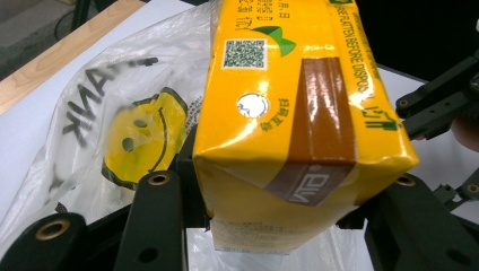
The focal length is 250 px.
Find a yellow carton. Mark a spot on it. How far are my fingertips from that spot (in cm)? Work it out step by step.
Where the fingertips would meet: at (261, 149), depth ≈ 11.2 cm
Yellow carton: at (303, 148), depth ≈ 5.2 cm
Forward = object depth − fingertip depth = 5.2 − 11.2 = -6.0 cm
Right of the fingertips ≈ 0.3 cm
Down from the fingertips ≈ -0.4 cm
Total distance = √(forward² + right² + down²) = √((-6.0)² + 0.3² + (-0.4)²) = 6.0 cm
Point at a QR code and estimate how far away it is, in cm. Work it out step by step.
Pixel: (245, 51)
Edge pixels: (224, 54), (266, 54)
Size in pixels = 266 − 224 = 42 px
Physical size ≈ 1.1 cm
Depth = focal length × physical size / size in pixels = 250 × 1.1 / 42 = 6.5 cm
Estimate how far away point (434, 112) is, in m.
0.173
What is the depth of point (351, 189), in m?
0.061
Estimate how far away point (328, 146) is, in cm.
5.2
